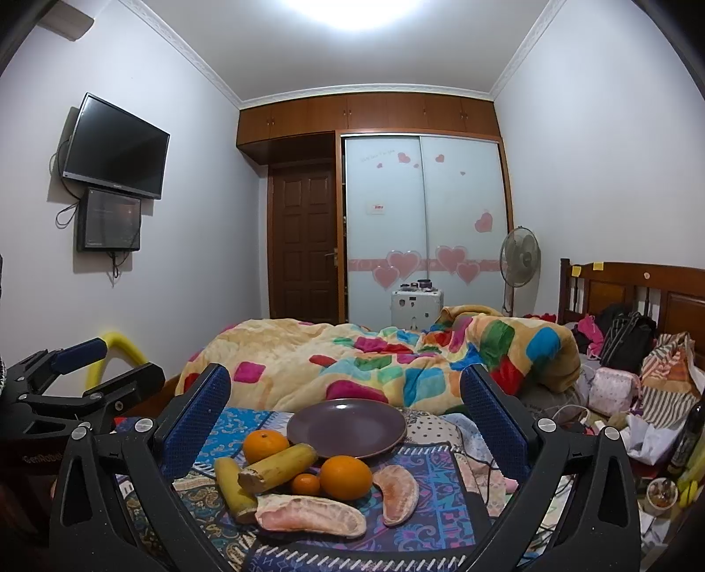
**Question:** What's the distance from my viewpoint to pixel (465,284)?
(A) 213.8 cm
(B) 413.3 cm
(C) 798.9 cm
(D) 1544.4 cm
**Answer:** A

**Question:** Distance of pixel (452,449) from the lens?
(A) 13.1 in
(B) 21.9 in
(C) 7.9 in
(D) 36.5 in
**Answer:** A

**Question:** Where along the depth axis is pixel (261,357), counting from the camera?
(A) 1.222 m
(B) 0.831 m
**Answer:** B

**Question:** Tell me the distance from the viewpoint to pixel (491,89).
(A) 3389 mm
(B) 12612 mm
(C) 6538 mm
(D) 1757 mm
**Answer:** D

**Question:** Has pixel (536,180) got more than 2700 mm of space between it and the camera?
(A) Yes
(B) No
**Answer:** B

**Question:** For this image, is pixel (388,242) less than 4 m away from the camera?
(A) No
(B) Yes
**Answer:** B

